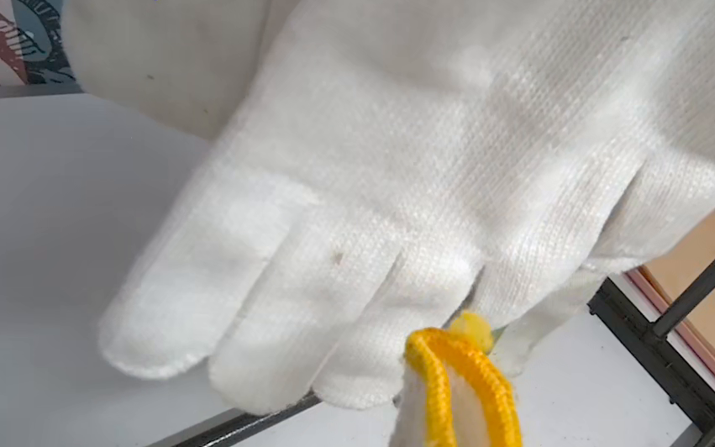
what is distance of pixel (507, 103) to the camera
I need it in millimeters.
Close to 136 millimeters.

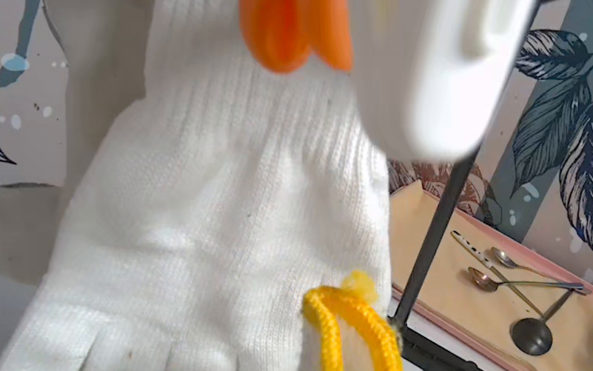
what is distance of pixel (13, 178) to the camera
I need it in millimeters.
Close to 630 millimeters.

